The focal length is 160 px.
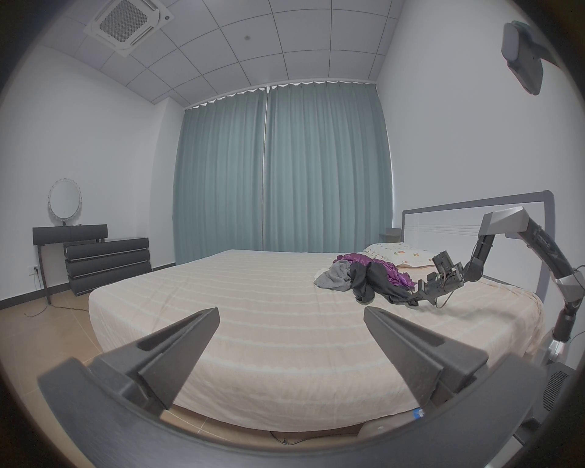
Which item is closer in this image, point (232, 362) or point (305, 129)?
point (232, 362)

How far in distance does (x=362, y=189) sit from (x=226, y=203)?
71.66 inches

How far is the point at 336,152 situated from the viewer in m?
1.859

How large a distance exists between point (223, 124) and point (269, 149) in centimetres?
95.4

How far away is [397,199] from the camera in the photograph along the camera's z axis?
1.665m

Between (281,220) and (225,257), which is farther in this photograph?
(281,220)

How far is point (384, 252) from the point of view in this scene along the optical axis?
118.8cm

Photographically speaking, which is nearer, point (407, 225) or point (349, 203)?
point (407, 225)

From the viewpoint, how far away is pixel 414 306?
46.0 cm

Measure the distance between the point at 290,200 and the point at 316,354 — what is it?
1.813 meters

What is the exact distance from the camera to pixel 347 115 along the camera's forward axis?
70.55 inches

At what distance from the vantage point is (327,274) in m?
0.733

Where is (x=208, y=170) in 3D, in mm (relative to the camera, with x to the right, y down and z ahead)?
(-1260, -952, 2115)

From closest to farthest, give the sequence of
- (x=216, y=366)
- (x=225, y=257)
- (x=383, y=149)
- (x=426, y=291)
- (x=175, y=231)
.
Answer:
(x=216, y=366) → (x=426, y=291) → (x=225, y=257) → (x=383, y=149) → (x=175, y=231)

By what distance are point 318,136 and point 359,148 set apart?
568mm

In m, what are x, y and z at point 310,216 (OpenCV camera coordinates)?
(0.229, -0.219, 1.961)

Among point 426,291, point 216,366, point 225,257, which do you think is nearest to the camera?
point 216,366

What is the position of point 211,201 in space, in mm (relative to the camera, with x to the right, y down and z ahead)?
(-1174, -470, 2136)

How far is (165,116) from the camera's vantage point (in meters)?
1.747

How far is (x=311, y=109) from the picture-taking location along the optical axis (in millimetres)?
1852

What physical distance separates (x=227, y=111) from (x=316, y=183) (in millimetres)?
1885

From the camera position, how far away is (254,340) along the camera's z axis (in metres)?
0.357

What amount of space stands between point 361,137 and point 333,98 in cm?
72.9
